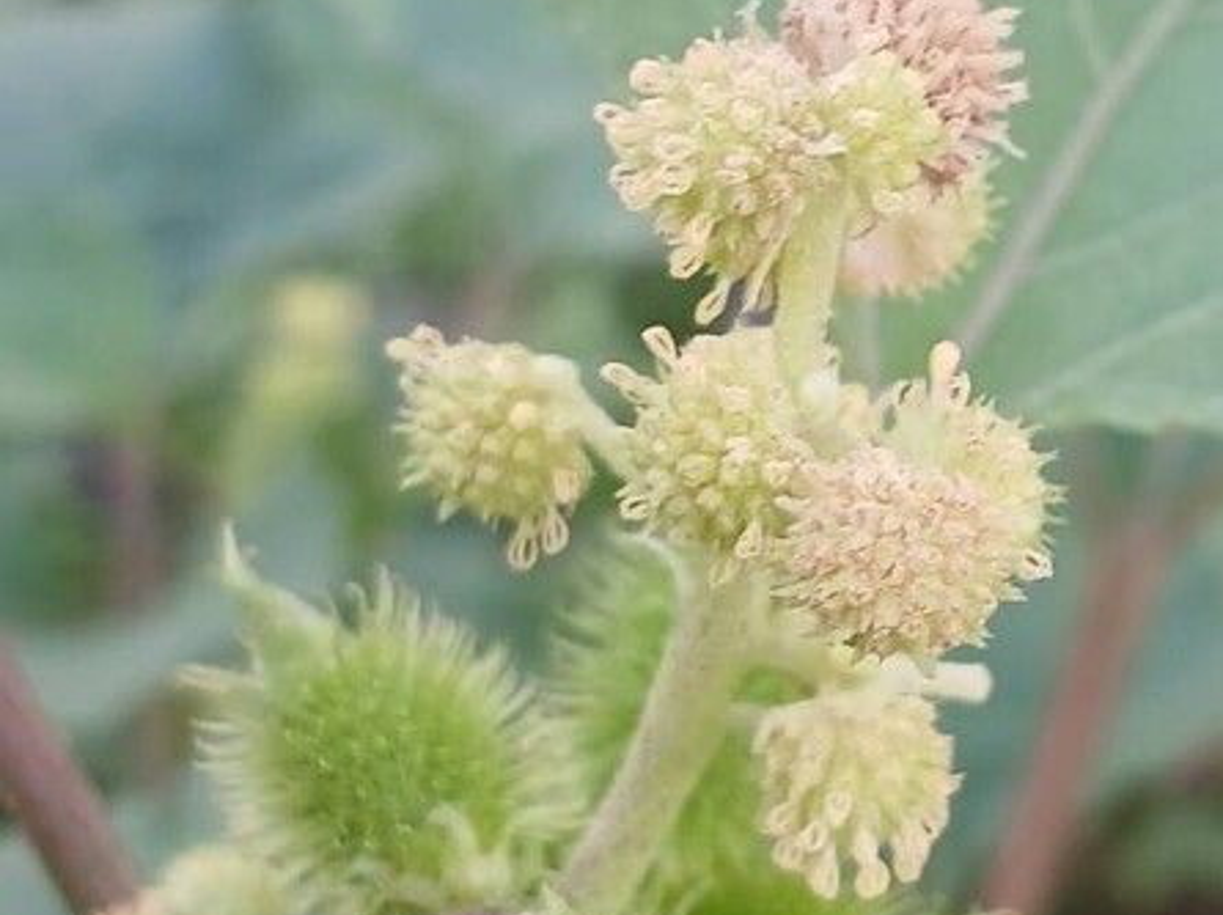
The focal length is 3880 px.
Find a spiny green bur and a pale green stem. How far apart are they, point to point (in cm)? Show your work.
Spiny green bur: pixel (386, 759), depth: about 12.5 cm
Pale green stem: pixel (660, 757), depth: about 12.0 cm
Gap in the image plane: about 0.9 cm
Depth gap = 12.5 - 12.0 = 0.5 cm
Total distance = sqrt(gap in the image plane^2 + depth gap^2) = sqrt(0.9^2 + 0.5^2) = 1.0 cm
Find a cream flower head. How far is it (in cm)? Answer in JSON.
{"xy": [759, 149], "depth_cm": 11.8}
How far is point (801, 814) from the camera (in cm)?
12.0
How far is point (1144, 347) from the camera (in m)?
0.14
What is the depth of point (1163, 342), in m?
0.14
